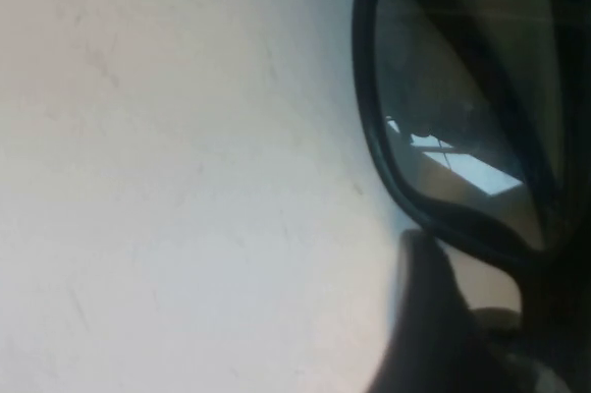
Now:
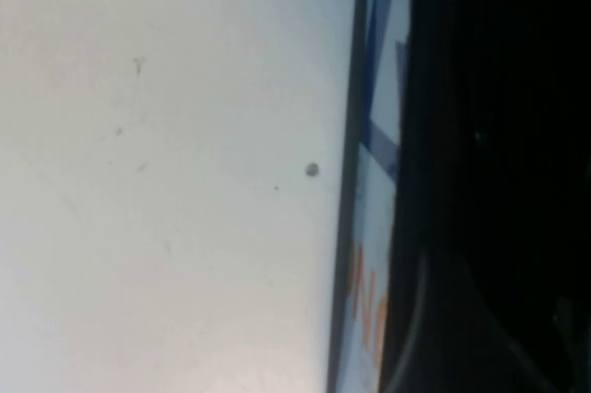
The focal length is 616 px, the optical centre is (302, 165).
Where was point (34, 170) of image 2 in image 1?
out of view
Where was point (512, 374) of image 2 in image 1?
on the gripper
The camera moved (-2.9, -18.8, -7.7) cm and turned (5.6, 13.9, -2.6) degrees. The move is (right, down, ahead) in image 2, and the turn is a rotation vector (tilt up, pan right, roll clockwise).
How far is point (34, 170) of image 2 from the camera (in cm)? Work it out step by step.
In image 1: out of view, so can't triangulate
Estimated depth ≈ 14.3 cm
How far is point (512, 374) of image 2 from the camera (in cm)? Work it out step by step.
In image 1: it moves with the camera, so can't triangulate
Estimated depth ≈ 6.9 cm
